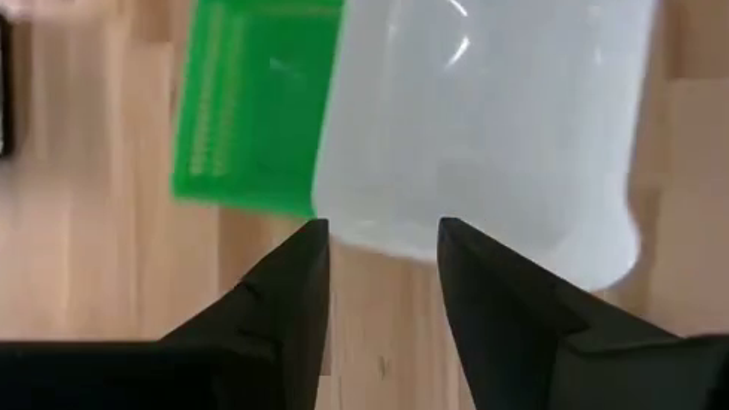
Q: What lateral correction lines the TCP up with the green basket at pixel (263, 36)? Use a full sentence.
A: Measured left/right from the fingertips, the green basket at pixel (263, 36) sits 72 mm to the left.
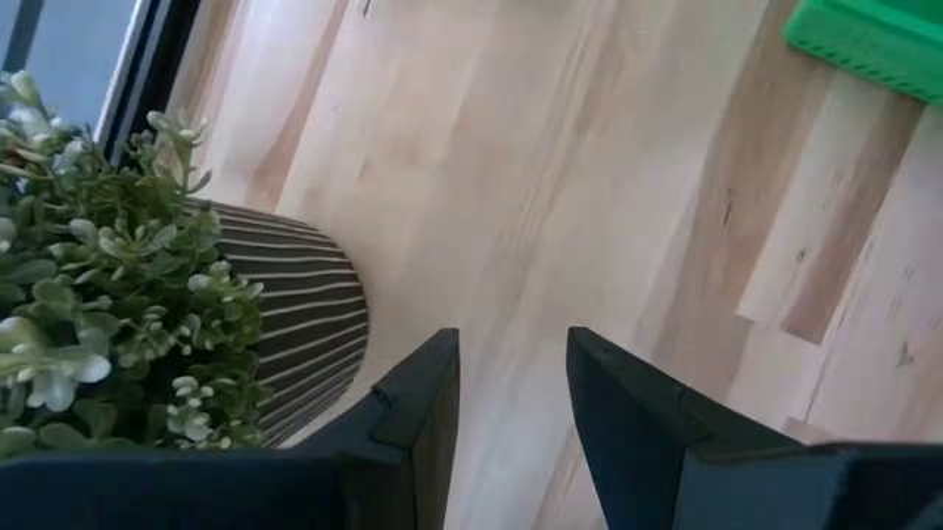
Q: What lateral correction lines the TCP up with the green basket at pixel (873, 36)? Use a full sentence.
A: Measured left/right from the fingertips, the green basket at pixel (873, 36) sits 156 mm to the right.
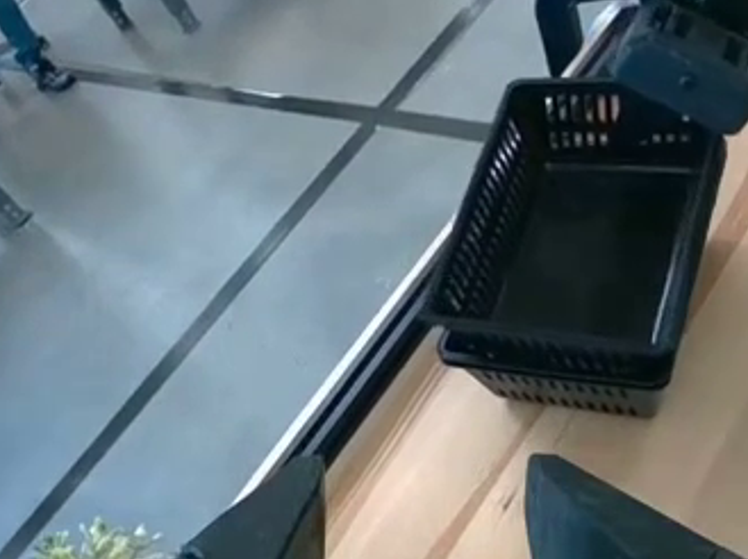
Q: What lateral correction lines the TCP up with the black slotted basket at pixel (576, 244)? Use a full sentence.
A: Measured left/right from the fingertips, the black slotted basket at pixel (576, 244) sits 112 mm to the right.
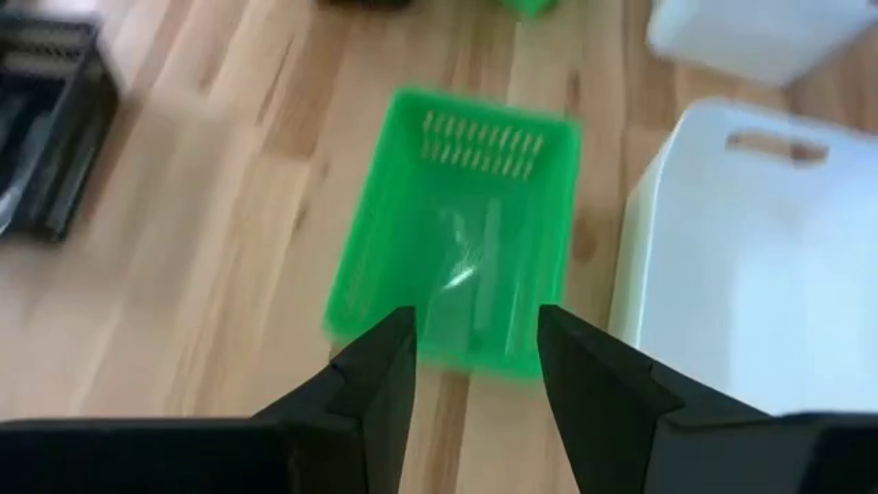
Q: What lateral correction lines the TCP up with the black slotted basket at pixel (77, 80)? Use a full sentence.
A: Measured left/right from the fingertips, the black slotted basket at pixel (77, 80) sits 240 mm to the left.
